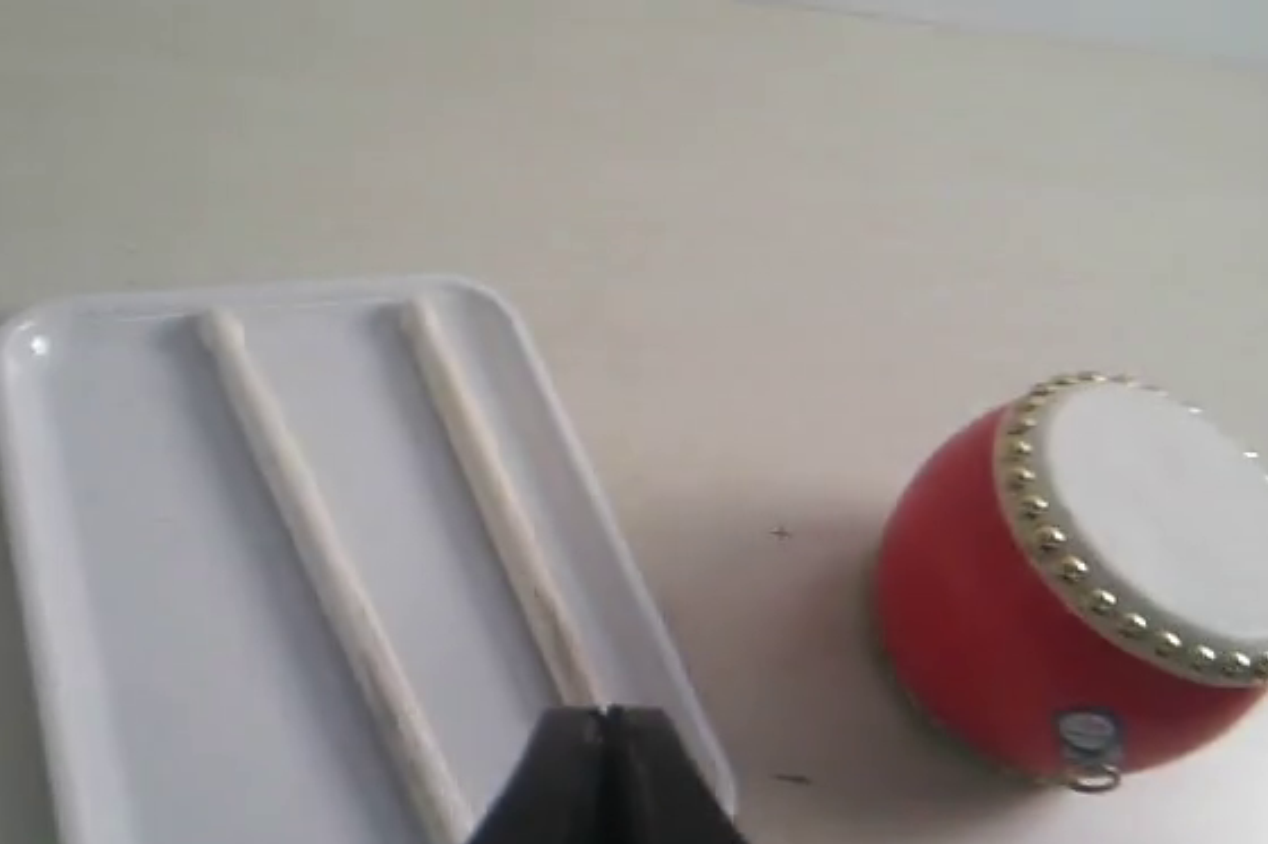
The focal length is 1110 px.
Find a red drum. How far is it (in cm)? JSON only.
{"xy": [1097, 578], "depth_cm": 34.3}
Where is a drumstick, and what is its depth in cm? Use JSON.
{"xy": [438, 802], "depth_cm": 34.2}
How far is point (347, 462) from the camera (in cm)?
40.4
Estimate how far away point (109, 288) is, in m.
0.42
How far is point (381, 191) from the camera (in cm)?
49.3
